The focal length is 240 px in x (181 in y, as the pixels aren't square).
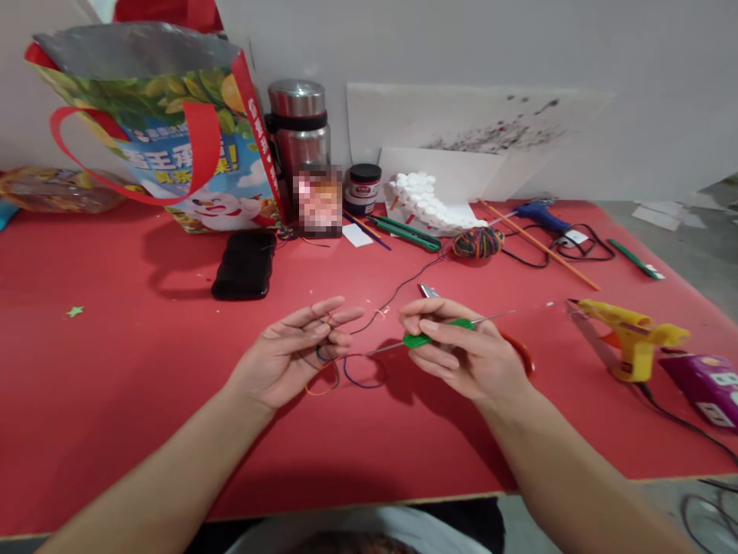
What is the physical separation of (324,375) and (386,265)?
241 mm

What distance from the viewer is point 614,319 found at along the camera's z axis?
0.343 meters

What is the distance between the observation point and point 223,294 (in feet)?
1.100

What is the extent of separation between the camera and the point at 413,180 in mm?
428

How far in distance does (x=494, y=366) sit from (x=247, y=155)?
383mm

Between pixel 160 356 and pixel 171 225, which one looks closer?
pixel 160 356

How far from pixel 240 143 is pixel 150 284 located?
0.951 ft

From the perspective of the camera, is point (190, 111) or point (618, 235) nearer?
point (190, 111)

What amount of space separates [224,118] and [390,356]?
1.311ft

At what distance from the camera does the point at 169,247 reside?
0.386 m

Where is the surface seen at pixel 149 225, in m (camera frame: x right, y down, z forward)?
(-0.406, -0.127, 0.408)

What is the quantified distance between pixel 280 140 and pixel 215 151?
167mm

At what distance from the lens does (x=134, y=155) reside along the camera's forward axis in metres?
0.234

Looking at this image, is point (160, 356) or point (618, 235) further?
point (618, 235)

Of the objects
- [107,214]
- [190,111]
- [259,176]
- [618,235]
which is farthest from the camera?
[618,235]

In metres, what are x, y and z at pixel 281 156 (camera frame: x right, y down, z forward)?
(-0.132, -0.239, 0.352)

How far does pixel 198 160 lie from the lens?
0.193m

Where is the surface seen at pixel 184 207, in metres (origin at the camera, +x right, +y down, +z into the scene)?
(-0.268, -0.134, 0.325)

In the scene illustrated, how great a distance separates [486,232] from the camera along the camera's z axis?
0.400m

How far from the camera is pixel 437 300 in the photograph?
0.233 metres

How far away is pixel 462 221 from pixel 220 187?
0.394 meters

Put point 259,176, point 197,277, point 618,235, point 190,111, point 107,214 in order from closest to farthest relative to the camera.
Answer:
1. point 190,111
2. point 259,176
3. point 197,277
4. point 107,214
5. point 618,235

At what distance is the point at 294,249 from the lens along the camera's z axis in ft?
1.365
